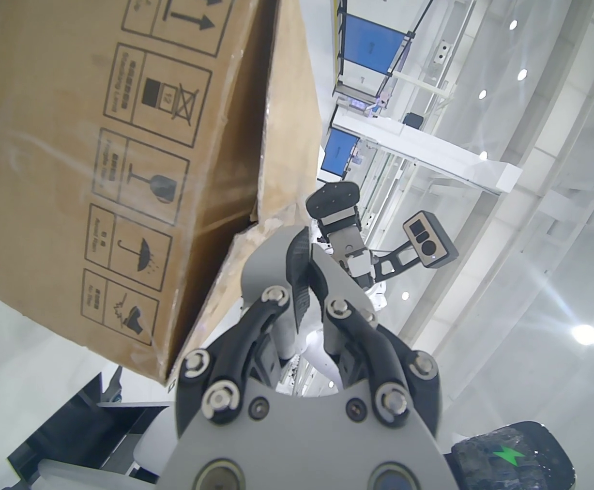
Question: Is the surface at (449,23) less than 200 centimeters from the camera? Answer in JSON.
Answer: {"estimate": false}

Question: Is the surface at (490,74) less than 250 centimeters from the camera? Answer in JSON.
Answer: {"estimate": false}

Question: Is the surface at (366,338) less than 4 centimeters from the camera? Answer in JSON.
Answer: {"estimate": false}

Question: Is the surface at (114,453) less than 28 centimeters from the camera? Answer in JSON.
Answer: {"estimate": false}

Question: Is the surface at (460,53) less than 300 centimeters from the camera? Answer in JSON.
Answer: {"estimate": false}

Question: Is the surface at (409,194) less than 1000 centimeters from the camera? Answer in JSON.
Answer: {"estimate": true}

